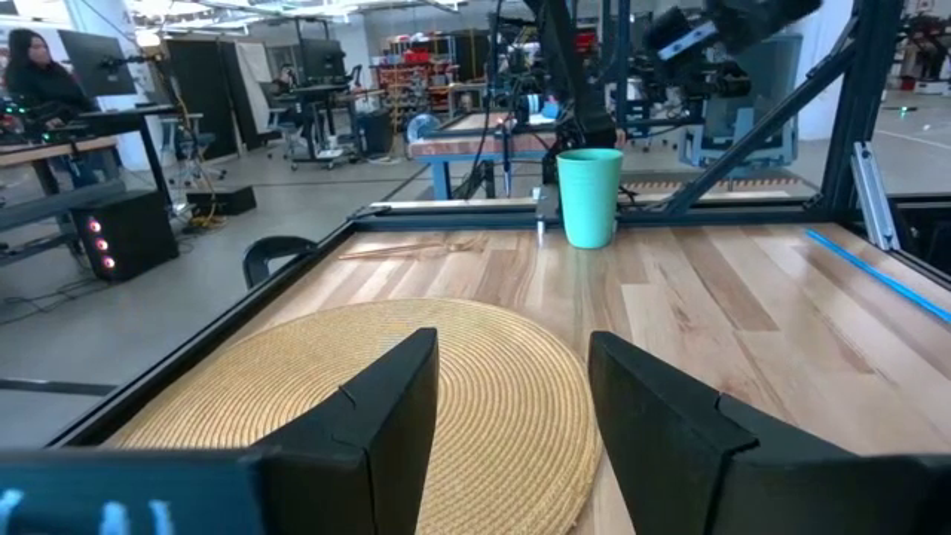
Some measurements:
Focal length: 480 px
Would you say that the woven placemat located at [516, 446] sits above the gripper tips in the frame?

No.

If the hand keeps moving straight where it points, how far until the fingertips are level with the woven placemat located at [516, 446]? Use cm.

16.8 centimeters more.

